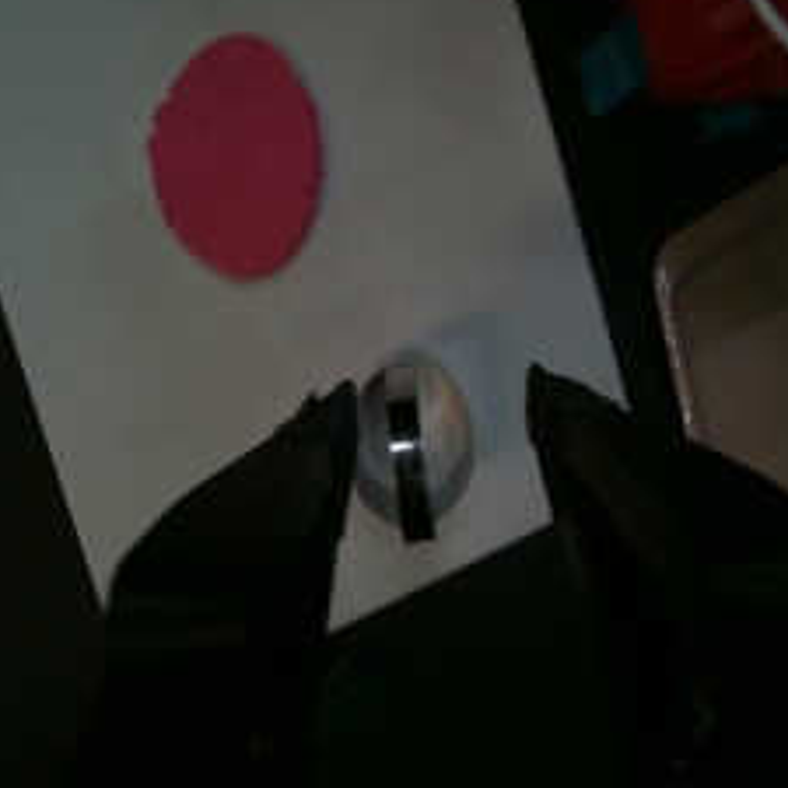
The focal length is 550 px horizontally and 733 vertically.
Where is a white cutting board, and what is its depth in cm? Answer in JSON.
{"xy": [446, 229], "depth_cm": 27.5}
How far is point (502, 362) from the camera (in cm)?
27.6
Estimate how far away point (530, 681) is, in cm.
27.9
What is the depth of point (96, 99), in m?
0.275
